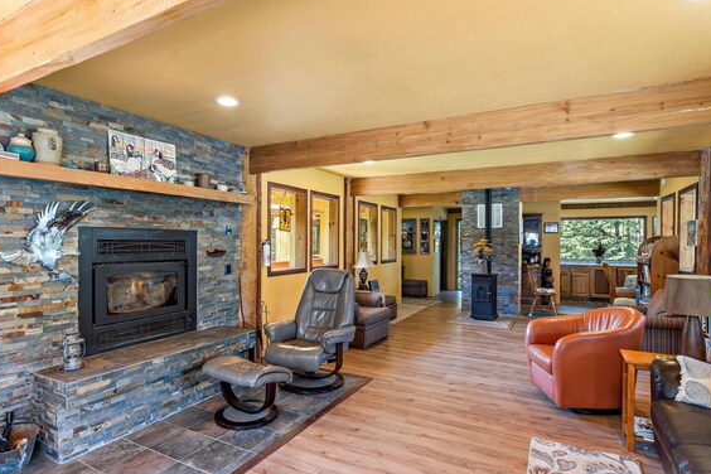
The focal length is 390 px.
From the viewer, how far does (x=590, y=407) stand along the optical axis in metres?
3.25

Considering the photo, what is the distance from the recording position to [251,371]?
296cm

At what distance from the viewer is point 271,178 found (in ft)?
17.4

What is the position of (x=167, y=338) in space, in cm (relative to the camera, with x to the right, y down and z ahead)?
(-180, 97, 364)

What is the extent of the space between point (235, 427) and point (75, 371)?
1218mm

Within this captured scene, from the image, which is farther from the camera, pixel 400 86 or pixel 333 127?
pixel 333 127

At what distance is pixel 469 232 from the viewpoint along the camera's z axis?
8037 mm

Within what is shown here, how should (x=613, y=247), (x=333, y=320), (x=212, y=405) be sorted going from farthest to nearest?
(x=613, y=247) > (x=333, y=320) > (x=212, y=405)

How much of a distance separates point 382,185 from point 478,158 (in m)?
1.97

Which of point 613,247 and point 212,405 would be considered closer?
point 212,405

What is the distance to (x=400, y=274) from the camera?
942cm

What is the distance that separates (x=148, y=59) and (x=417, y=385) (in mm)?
3556

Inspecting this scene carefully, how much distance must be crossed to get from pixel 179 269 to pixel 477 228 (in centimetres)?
590

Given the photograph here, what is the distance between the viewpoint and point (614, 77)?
2697mm

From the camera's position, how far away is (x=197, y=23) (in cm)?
197

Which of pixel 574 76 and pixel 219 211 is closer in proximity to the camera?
pixel 574 76

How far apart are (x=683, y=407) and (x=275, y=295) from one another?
4.32m

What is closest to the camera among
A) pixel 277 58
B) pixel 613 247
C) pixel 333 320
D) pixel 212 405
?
pixel 277 58

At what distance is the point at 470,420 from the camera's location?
3.15m

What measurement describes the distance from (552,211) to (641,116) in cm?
649

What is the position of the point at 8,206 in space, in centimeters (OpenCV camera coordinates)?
(-239, -21, 264)

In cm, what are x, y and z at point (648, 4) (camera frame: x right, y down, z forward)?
(133, -106, 185)

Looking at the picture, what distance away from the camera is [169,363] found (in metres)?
3.18
